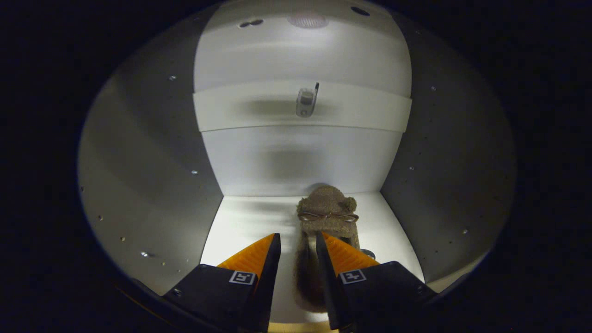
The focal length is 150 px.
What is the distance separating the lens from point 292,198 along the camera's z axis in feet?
0.96

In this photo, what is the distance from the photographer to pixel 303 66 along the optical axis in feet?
0.49

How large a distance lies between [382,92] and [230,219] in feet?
1.12

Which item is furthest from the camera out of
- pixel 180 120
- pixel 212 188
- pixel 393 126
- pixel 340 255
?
pixel 212 188

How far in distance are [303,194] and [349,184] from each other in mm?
93

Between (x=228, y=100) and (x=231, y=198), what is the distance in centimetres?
21.3

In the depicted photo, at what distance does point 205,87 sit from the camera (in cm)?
15.0

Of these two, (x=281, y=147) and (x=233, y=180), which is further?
(x=233, y=180)

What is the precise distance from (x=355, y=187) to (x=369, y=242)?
0.438 ft

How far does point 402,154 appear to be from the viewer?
0.23 m

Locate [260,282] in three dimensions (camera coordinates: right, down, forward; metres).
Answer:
(-0.023, 0.073, 0.063)

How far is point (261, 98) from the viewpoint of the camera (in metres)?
0.17

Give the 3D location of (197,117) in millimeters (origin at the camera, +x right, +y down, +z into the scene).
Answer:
(-156, -97, 178)

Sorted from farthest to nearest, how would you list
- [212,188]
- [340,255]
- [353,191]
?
[353,191], [212,188], [340,255]

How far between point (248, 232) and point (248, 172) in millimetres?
117

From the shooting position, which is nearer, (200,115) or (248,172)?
(200,115)

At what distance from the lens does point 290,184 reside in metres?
0.28

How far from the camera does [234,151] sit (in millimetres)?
224

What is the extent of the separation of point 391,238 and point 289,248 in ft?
0.56

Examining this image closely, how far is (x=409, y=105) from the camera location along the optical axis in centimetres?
18.0

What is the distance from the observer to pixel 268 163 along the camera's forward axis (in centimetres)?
24.5

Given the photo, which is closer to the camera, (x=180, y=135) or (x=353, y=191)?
(x=180, y=135)

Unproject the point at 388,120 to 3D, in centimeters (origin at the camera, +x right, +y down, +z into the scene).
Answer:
(14.2, -9.7, 20.0)
